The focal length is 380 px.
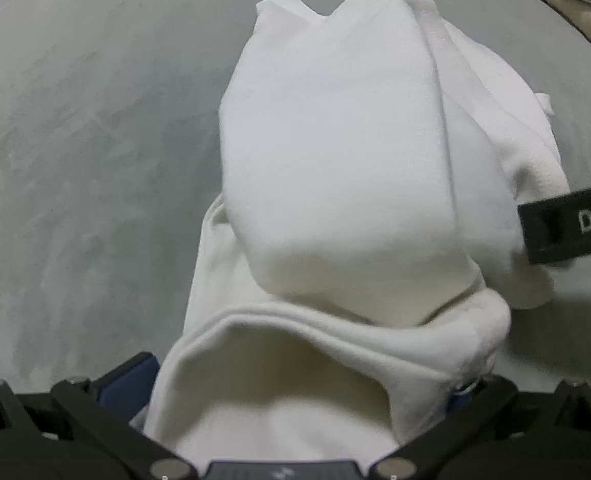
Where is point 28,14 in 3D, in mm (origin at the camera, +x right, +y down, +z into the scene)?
(-470, -421, 466)

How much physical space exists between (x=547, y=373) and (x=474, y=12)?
14.37 inches

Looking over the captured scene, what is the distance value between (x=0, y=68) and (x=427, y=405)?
553mm

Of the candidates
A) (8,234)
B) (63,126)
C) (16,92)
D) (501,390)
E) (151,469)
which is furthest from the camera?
(16,92)

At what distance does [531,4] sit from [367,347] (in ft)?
1.730

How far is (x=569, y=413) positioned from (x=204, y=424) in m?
0.108

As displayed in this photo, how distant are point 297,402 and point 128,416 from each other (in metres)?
0.057

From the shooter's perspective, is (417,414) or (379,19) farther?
(379,19)

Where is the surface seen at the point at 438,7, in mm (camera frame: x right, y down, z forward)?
(148, -242, 320)

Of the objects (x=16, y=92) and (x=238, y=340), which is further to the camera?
(x=16, y=92)

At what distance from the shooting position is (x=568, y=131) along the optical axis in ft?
0.701

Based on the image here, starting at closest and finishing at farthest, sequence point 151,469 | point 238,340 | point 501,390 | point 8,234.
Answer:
point 151,469 < point 501,390 < point 238,340 < point 8,234

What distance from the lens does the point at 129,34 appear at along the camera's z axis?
1.049 feet

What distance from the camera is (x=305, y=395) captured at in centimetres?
11.6

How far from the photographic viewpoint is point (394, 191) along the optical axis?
0.328 ft

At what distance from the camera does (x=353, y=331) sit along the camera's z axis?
0.298 ft

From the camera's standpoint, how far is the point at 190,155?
20.8 cm

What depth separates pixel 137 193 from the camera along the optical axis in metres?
0.196

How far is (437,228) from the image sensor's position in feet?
0.309

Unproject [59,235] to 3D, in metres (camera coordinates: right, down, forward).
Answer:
(-0.132, -0.005, 0.184)

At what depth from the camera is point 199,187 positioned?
195 millimetres

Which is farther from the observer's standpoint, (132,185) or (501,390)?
(132,185)

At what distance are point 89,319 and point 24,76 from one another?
33.1 centimetres
